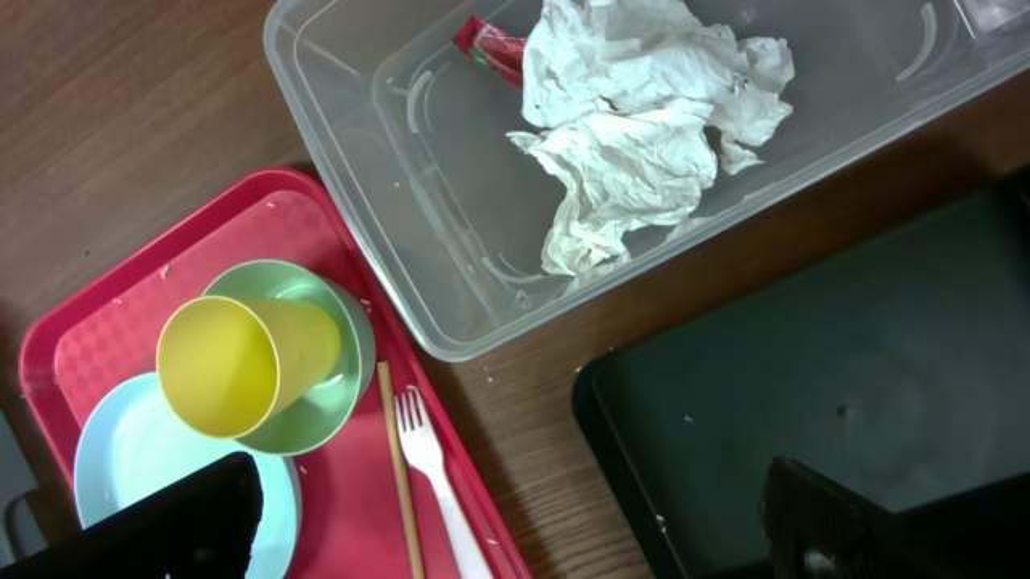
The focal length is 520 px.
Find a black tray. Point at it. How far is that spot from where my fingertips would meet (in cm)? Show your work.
Where the fingertips would meet: at (508, 480), depth ≈ 9.5 cm
Black tray: at (853, 372), depth ≈ 29.2 cm
Ahead = object depth − fingertip depth = 29.2 − 9.5 = 19.7 cm
Right of the fingertips ≈ 19.4 cm
Down from the fingertips ≈ 1.3 cm
Total distance = √(ahead² + right² + down²) = √(19.7² + 19.4² + 1.3²) = 27.7 cm
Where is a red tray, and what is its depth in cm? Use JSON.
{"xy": [274, 219], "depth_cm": 35.6}
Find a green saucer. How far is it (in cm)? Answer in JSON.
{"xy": [306, 425], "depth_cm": 32.5}
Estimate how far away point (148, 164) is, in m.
0.38
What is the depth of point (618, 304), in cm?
31.7
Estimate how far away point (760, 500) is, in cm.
30.9
